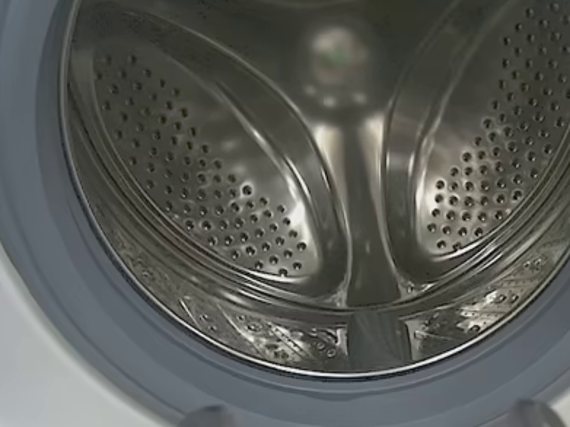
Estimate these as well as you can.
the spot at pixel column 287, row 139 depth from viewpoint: 735 mm
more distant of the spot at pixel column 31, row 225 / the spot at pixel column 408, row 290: the spot at pixel column 408, row 290
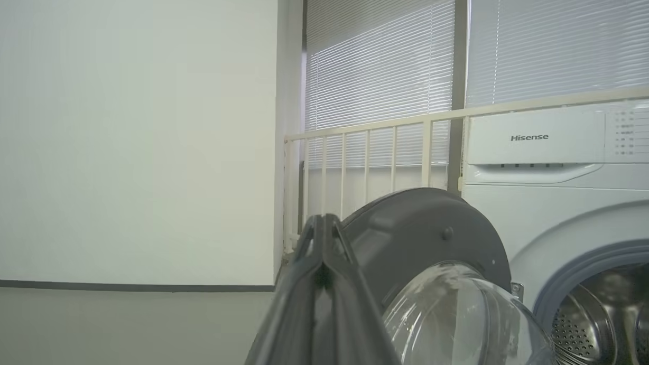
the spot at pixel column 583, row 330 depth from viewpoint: 425 mm
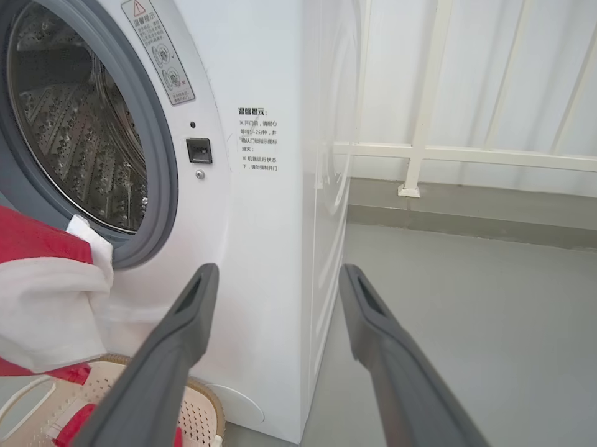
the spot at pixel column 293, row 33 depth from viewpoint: 208 mm
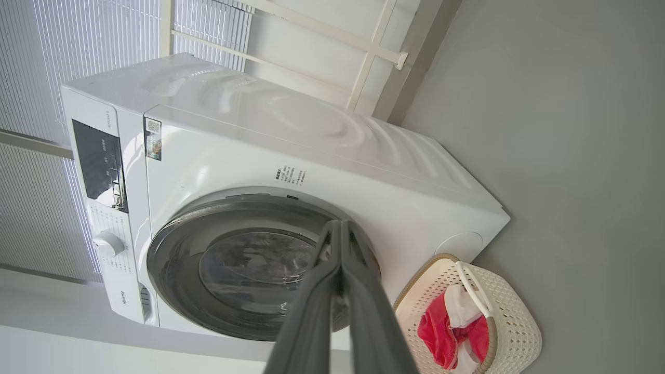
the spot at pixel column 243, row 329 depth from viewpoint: 675 mm
